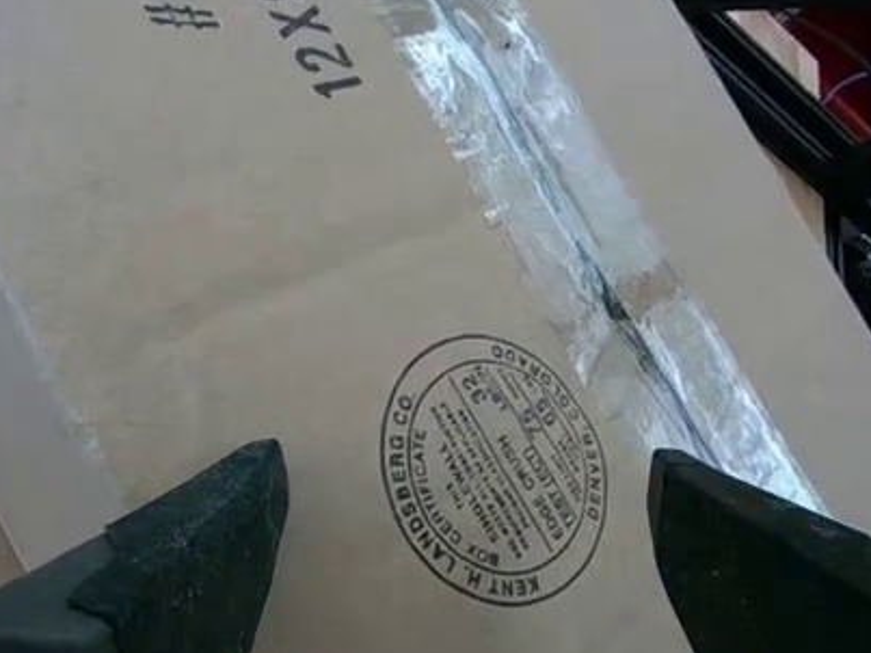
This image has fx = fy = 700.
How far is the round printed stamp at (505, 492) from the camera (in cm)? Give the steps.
True span: about 5.3 cm
Opposite edges: (422, 353), (563, 589)
Span in the image = sqrt((563 - 422)^2 + (589 - 353)^2) = 275 px
Distance from the camera = focal length * true span / span in the image = 700 * 5.3 / 275 = 13.5 cm
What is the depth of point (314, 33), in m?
0.148
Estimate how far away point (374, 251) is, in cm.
13.8
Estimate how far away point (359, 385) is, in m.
0.127
